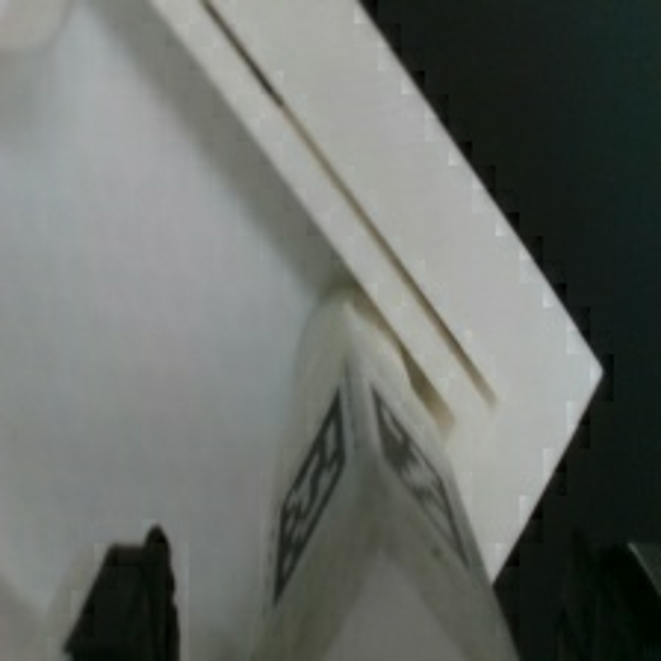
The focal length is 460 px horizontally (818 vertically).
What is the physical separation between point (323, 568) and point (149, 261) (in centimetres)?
9.2

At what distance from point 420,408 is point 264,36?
62mm

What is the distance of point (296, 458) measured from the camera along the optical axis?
9.2 cm

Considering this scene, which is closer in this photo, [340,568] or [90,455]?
[340,568]

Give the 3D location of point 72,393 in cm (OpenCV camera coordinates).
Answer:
(-8.1, 1.2, 14.3)

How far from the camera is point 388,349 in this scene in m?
0.119

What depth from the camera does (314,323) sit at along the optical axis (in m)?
0.135

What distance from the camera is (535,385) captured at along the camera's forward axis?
0.119 m

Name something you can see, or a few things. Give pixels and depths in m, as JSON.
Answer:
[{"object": "leg", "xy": [370, 488], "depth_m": 0.068}]

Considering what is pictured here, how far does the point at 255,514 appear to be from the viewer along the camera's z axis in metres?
0.150

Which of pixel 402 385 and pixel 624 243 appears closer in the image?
pixel 402 385

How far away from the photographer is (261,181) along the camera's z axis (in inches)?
5.29

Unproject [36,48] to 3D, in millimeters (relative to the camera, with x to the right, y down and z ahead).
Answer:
(-81, -42, 127)

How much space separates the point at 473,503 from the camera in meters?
0.124

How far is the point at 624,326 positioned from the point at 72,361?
17.1 centimetres

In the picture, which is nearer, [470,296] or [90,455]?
[470,296]

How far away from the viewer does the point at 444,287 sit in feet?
0.374
